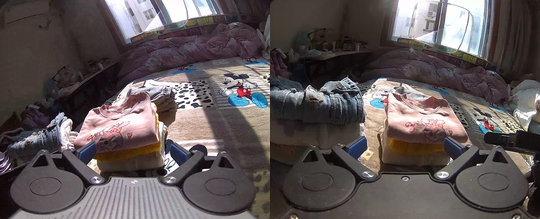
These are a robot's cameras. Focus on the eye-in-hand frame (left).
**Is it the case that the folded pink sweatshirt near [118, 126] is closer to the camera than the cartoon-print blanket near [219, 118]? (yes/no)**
yes

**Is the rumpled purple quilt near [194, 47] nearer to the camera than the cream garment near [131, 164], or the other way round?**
the cream garment

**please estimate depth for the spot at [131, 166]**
32.6 centimeters

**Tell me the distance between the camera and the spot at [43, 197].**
3.4 centimeters

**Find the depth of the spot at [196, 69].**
78.3 centimeters

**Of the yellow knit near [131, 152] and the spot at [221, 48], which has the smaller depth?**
the yellow knit near [131, 152]

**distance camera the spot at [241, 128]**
26.5 centimeters

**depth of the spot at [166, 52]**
107.7 centimeters

